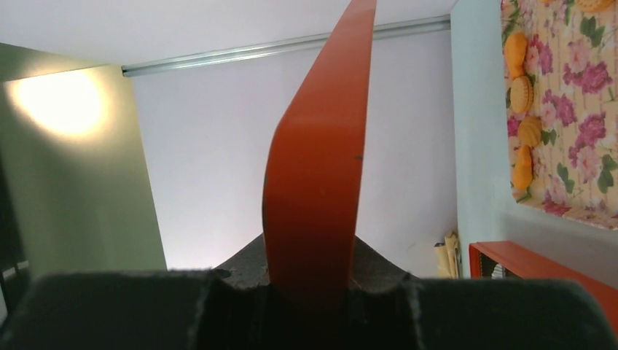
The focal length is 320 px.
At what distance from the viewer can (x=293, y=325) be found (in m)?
0.074

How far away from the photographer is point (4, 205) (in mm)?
2021

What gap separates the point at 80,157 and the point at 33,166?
0.366 metres

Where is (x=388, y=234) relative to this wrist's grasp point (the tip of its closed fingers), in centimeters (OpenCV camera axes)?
(23.1, 15.9, 78.4)

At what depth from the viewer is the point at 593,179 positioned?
0.998 feet

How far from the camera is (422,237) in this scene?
919mm

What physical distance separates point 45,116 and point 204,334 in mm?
2399

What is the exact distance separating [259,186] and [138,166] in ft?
3.943

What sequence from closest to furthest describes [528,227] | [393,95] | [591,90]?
[591,90], [528,227], [393,95]

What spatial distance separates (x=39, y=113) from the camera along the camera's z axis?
183.1 centimetres

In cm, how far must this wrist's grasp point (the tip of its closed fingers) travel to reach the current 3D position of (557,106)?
35.4

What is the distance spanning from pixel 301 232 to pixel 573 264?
0.422 m

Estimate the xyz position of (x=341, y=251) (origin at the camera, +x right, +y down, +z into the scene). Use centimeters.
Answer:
(0.6, 1.6, 6.4)

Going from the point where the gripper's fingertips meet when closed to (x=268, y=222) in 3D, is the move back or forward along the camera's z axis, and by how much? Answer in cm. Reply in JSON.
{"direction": "back", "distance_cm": 8.5}

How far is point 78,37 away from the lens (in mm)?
680

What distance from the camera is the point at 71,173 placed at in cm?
189.8

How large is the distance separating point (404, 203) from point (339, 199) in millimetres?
891

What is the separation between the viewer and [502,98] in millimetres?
497

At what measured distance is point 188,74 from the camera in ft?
3.071

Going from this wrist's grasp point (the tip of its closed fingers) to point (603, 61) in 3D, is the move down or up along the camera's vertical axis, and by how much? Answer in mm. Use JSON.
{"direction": "up", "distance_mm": 119}

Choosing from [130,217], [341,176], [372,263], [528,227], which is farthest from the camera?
[130,217]

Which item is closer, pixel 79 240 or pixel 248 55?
pixel 248 55

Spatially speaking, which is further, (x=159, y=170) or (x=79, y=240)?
(x=79, y=240)

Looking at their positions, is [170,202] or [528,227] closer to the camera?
[528,227]

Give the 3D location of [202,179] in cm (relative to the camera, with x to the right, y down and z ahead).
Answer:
(-34.3, 1.4, 98.3)

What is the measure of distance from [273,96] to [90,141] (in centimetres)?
150.4

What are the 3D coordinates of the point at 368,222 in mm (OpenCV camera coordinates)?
(169, 142, 937)
